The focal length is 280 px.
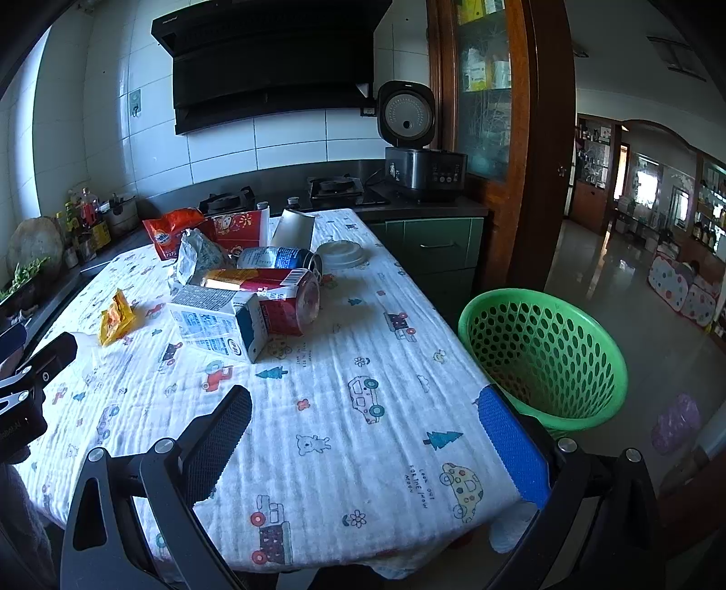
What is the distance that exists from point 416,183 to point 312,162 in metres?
0.558

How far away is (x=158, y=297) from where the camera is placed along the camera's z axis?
393mm

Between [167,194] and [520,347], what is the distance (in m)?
1.459

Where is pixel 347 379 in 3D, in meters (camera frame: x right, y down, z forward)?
(-0.013, 0.065, 0.253)

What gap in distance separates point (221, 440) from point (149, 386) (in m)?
0.243

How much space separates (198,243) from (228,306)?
13.2 cm

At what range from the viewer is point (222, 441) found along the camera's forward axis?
0.081 metres

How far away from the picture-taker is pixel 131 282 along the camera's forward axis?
452 millimetres

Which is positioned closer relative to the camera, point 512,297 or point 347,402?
point 347,402

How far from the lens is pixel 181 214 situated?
0.307 metres

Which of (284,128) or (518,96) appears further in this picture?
(284,128)

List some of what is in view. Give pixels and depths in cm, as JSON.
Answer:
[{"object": "green perforated basket", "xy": [545, 359], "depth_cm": 42.2}, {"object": "white lid", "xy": [343, 254], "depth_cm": 44.4}]

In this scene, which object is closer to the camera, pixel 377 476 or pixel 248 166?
pixel 377 476

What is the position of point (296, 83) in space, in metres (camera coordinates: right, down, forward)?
(-0.268, -0.927, 0.850)

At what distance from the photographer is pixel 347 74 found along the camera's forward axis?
2.857ft

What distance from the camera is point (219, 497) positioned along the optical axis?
0.494ft

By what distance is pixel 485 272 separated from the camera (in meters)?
1.042

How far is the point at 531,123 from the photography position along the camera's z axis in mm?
613
